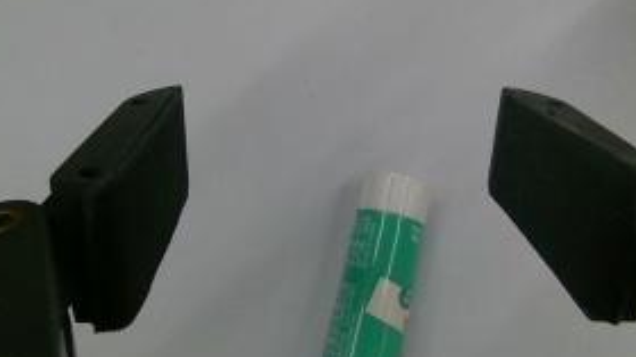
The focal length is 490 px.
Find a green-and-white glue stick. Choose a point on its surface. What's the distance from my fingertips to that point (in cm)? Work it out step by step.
Where the fingertips would meet: pixel (351, 148), depth ≈ 11.4 cm
Green-and-white glue stick: pixel (378, 280), depth ≈ 16.4 cm
Forward = object depth - fingertip depth = 16.4 - 11.4 = 5.0 cm
Right of the fingertips ≈ 1.3 cm
Down from the fingertips ≈ 4.7 cm
Distance = sqrt(forward^2 + right^2 + down^2) = sqrt(5.0^2 + 1.3^2 + 4.7^2) = 7.0 cm
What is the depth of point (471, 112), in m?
0.206
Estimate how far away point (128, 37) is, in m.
0.237
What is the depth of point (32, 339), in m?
0.049
